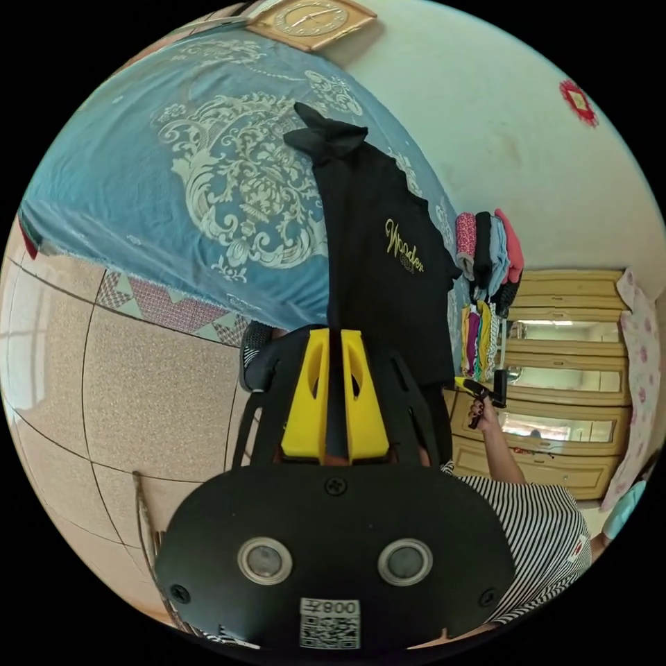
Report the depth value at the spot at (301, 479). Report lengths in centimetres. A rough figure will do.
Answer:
5cm, roughly.
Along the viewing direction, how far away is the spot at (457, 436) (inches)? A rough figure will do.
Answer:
I'd estimate 51in.
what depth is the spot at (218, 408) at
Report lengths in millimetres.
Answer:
About 659mm from the camera.
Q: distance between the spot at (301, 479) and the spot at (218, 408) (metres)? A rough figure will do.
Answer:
My estimate is 0.80m.
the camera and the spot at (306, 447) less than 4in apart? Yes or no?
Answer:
yes
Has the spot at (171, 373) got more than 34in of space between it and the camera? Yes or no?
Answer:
no
